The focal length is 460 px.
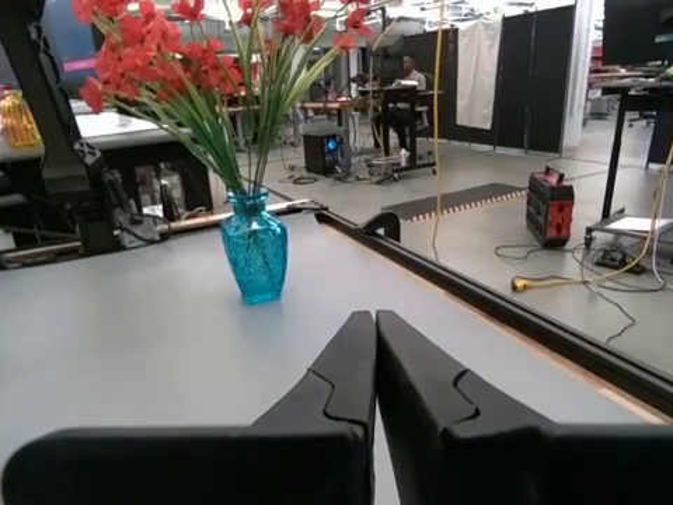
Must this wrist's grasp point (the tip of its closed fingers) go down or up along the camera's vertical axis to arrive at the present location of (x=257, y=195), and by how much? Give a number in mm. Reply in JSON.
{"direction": "up", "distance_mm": 84}

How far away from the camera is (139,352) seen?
1.457ft

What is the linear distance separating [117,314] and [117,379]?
0.141 m

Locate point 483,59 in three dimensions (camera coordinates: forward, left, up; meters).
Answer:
(6.195, -1.993, 2.624)

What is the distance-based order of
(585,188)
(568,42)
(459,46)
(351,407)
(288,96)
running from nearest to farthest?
1. (351,407)
2. (288,96)
3. (585,188)
4. (568,42)
5. (459,46)

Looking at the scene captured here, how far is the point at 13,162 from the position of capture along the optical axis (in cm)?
91.4

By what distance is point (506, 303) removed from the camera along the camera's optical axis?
0.482 metres

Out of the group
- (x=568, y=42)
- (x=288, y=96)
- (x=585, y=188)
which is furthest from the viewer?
(x=568, y=42)

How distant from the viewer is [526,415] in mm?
61

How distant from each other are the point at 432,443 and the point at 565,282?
315.5cm

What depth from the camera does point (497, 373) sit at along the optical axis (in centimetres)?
38.8

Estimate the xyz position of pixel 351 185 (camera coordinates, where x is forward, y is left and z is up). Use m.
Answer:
(5.574, -0.179, 0.813)

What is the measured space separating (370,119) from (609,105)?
327.9 centimetres

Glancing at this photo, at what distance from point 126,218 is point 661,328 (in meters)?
2.548

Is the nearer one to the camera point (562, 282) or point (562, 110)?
point (562, 282)

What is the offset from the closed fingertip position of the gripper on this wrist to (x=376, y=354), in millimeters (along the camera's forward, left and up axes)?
(-27, 2, 1)

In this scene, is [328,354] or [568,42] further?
[568,42]

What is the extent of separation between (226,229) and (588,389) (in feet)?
1.297

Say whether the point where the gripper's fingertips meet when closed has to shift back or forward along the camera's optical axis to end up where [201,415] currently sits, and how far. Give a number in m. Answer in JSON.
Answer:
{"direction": "forward", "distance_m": 0.245}

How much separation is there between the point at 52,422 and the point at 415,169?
240.01 inches

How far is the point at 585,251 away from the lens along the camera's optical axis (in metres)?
3.317

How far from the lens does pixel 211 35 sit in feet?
1.541

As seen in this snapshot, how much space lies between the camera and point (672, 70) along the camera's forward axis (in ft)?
8.938

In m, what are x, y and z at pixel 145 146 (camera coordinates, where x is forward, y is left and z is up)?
(1.192, 0.505, 0.279)

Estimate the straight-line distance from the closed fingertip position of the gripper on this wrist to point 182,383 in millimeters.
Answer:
333

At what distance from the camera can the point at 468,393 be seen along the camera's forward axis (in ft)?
0.217

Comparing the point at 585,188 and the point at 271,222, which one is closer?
the point at 271,222
